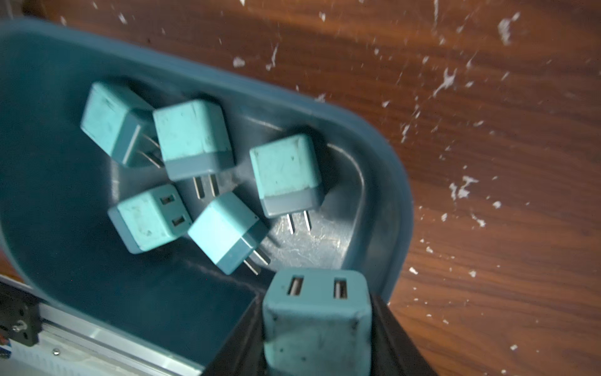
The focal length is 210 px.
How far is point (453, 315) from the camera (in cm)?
16.9
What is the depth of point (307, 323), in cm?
7.4
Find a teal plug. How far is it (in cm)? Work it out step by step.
Pixel: (315, 302)
Opposite edges: (263, 322), (371, 322)
Size in pixels = 371 - 263 = 108 px
Physical size: about 3.8 cm
Depth = focal length * physical size / size in pixels = 210 * 3.8 / 108 = 7.4 cm
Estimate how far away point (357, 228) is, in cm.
16.5
